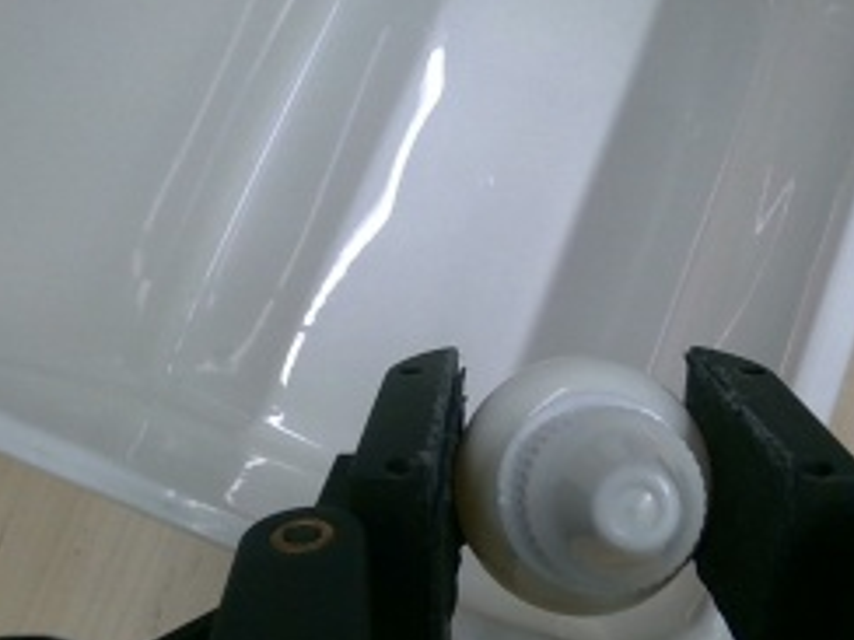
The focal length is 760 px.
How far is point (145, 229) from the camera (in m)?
0.25
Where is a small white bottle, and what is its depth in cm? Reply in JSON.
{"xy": [582, 463], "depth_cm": 8.2}
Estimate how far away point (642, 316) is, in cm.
25.4
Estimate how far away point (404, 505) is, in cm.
7.5
